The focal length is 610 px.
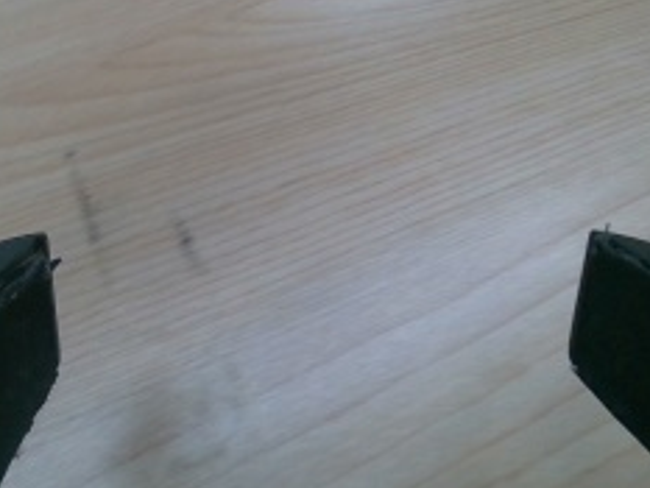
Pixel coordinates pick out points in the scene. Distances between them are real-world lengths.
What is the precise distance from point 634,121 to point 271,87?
0.322 feet

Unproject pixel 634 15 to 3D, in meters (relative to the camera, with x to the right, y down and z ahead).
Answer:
(0.091, -0.068, 0.190)

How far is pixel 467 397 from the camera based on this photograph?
0.449ft

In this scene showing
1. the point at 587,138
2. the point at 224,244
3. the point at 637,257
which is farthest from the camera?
the point at 587,138

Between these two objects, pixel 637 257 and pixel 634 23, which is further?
pixel 634 23

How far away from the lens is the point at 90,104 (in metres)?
0.163

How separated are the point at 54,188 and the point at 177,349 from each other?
0.055m

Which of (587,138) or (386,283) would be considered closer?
(386,283)

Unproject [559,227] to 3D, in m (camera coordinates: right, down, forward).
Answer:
(0.057, -0.004, 0.157)

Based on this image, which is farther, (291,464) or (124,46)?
(124,46)

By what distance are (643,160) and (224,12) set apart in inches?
4.86

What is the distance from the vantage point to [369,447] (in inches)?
5.13

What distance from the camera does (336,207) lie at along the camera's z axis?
0.506 ft

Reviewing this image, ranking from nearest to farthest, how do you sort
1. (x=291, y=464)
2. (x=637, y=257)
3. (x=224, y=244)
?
(x=637, y=257) < (x=291, y=464) < (x=224, y=244)

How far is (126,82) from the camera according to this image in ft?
0.546

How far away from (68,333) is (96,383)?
14 millimetres

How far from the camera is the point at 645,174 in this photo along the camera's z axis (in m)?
0.166

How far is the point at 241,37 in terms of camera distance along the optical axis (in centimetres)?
17.6

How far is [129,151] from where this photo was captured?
157 millimetres

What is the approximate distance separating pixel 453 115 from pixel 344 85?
0.101 ft

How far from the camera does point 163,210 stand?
0.492ft

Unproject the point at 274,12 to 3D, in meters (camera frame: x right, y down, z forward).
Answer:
(-0.016, -0.071, 0.182)
